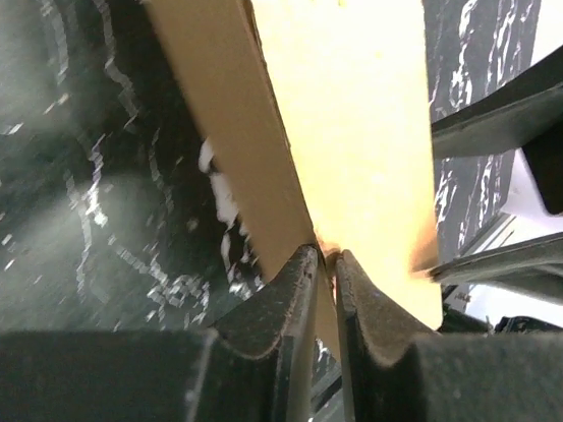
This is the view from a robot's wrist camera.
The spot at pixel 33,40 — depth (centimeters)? 14.8
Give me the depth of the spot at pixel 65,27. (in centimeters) 15.4
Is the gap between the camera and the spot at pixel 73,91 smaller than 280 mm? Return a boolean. True
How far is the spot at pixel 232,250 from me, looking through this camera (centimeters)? 23.9
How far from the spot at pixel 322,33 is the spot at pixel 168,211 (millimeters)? 117
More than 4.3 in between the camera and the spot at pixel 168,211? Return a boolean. True
